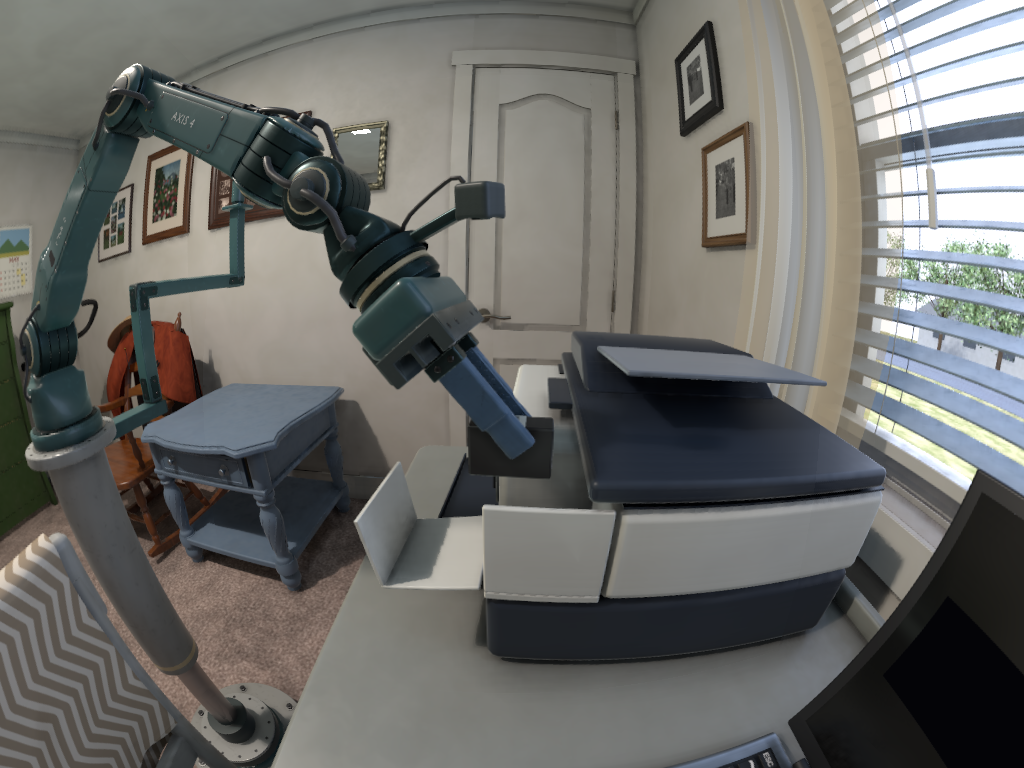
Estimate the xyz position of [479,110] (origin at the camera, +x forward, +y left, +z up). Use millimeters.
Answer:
(1366, 136, 1143)

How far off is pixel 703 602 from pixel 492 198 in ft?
1.123

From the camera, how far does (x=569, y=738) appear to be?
0.222 metres

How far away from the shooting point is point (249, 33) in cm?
107.0

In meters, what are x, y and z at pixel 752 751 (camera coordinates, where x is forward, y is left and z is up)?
(0.166, -0.186, -0.285)

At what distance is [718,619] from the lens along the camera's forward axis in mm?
272

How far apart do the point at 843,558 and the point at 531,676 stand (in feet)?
1.021

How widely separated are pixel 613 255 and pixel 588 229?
0.491 feet

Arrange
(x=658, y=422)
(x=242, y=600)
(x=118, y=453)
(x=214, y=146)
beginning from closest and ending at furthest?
(x=214, y=146) < (x=658, y=422) < (x=242, y=600) < (x=118, y=453)

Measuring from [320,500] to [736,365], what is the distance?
1.705 meters

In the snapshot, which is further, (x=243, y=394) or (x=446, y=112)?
(x=243, y=394)

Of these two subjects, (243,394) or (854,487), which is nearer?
(854,487)

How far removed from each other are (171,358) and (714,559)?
2.031 metres

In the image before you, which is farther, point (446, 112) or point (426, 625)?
point (446, 112)

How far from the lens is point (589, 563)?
0.259 m

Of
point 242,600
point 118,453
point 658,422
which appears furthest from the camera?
point 118,453

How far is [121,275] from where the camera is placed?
151.6cm

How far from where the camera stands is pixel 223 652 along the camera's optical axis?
82.5cm

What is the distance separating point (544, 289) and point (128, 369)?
2145 millimetres

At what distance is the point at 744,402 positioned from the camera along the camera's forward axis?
40.2 cm

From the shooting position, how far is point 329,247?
0.231 meters

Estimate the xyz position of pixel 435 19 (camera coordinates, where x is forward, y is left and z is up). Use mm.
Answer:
(1220, 348, 1658)

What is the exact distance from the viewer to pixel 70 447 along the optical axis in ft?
0.935
